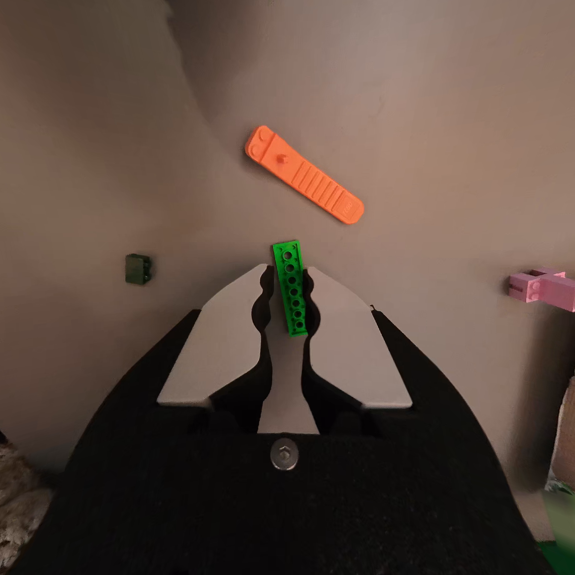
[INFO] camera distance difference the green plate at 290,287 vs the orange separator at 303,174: 2.1 centimetres
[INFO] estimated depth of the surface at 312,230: 14.7 centimetres
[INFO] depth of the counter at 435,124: 13.2 centimetres
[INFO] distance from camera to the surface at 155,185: 13.3 centimetres
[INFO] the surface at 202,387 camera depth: 6.6 centimetres
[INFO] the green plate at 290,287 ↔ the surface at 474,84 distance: 14.7 centimetres
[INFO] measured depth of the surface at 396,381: 6.8 centimetres
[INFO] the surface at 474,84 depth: 12.7 centimetres
